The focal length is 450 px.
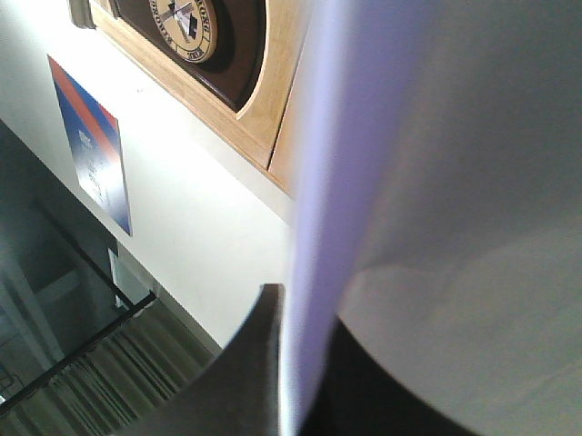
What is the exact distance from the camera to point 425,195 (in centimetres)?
28.7

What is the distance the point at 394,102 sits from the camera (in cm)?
21.8

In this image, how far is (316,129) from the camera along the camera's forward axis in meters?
0.36

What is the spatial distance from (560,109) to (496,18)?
58 millimetres

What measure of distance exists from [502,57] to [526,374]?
22.0cm

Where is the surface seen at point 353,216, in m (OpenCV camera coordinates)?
(0.030, 0.006, 0.209)

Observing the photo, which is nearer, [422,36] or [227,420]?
[227,420]

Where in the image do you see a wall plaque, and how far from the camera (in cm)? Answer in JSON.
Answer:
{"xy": [195, 23], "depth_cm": 71.5}

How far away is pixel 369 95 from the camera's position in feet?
0.69

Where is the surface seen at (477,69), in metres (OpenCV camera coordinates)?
(0.098, -0.070, 0.236)

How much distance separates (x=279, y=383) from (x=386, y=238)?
204mm

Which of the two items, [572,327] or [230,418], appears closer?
[230,418]

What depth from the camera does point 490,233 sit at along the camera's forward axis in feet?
0.99

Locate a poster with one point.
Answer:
(95, 144)

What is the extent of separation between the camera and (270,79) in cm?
66.0

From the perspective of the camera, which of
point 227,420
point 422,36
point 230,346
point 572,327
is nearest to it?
point 227,420

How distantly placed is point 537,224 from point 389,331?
12.8 centimetres

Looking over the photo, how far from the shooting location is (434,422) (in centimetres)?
6.1

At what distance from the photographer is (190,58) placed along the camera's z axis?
775mm
